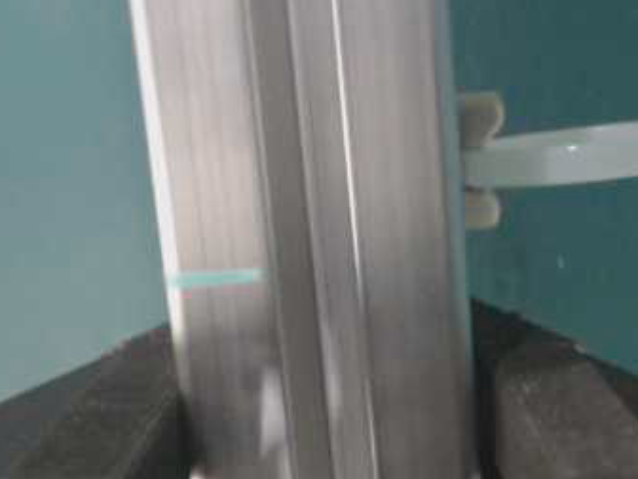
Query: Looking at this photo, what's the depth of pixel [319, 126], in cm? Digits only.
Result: 11.1
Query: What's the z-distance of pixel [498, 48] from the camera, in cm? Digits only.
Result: 22.1
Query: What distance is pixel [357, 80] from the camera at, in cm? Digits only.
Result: 11.0
